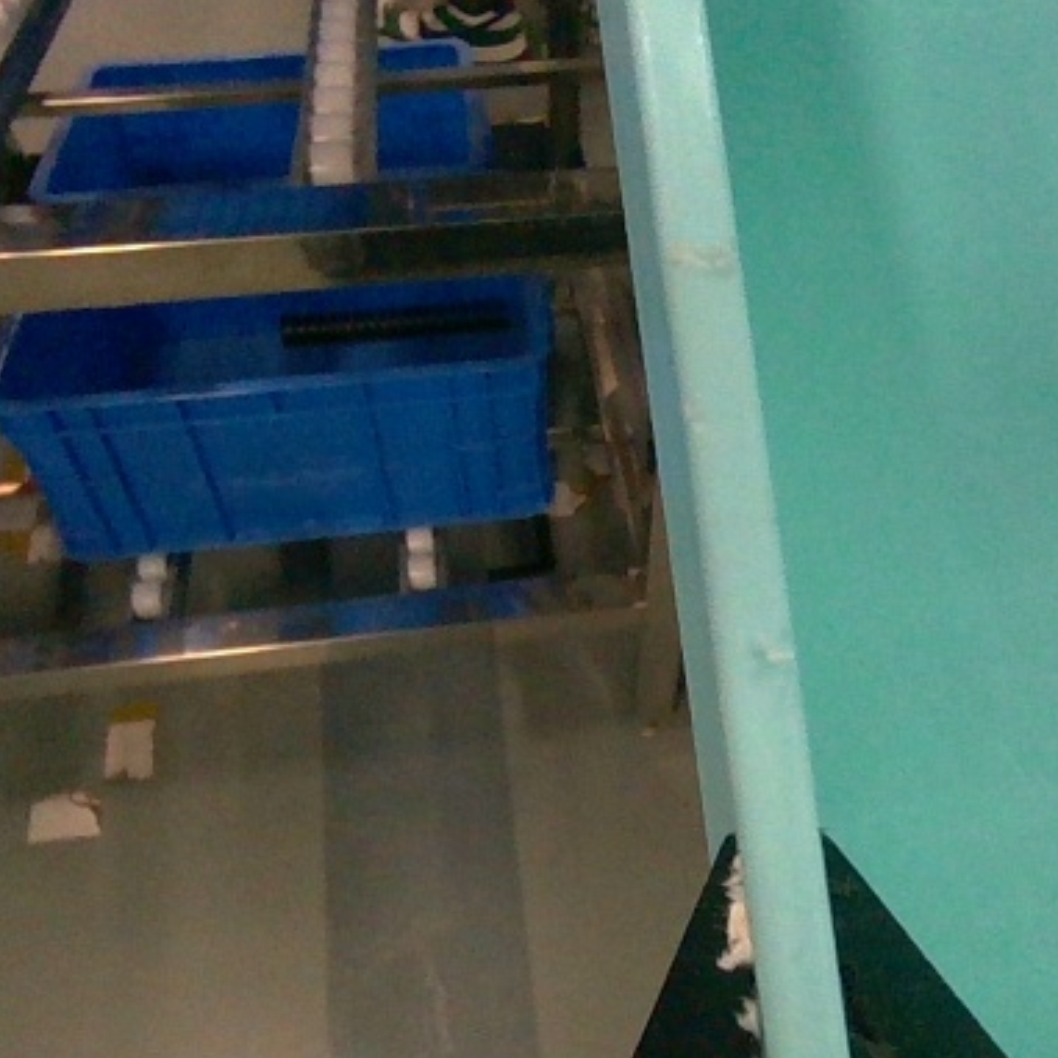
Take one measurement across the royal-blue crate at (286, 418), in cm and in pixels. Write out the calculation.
True span ≈ 39.2 cm
Opposite edges: (13, 441), (544, 397)
Span in the image = √((544 − 13)² + (441 − 397)²) = 533 px
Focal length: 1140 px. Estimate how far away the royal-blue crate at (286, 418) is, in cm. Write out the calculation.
Distance from the camera = focal length × true span / span in the image = 1140 × 39.2 / 533 = 83.8 cm
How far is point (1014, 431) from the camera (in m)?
0.167
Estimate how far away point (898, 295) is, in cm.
16.6
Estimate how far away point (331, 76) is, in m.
0.651
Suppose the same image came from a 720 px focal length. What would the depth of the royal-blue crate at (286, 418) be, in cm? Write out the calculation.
Distance from the camera = focal length × true span / span in the image = 720 × 39.2 / 533 = 53.0 cm
